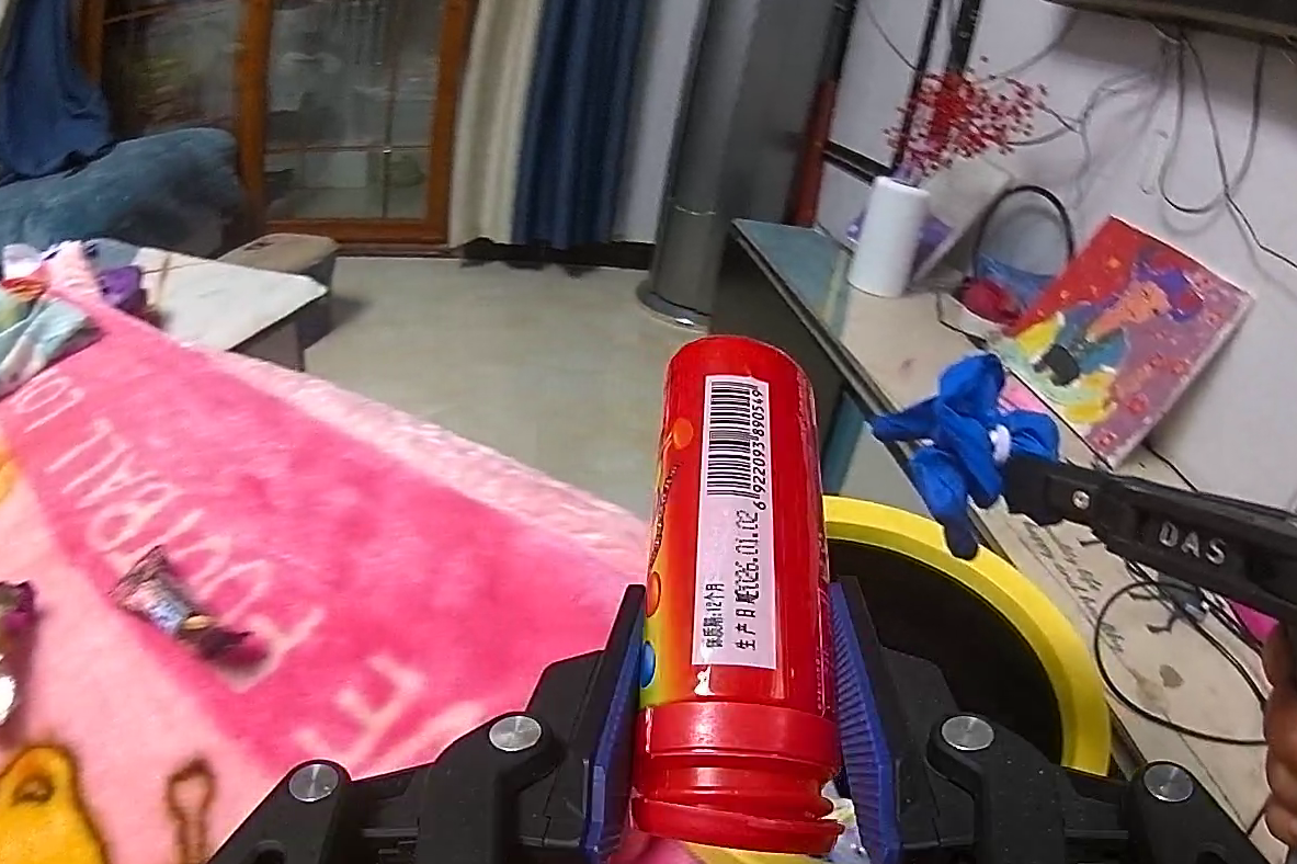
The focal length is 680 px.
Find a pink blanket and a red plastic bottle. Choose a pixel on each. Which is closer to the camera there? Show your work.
Pink blanket: at (407, 573), depth ≈ 25.0 cm
Red plastic bottle: at (736, 732), depth ≈ 8.6 cm
Comparison: 8.6 < 25.0
Closer: red plastic bottle
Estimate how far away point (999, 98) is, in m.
0.92
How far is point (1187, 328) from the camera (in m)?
0.71
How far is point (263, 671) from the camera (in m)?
0.19
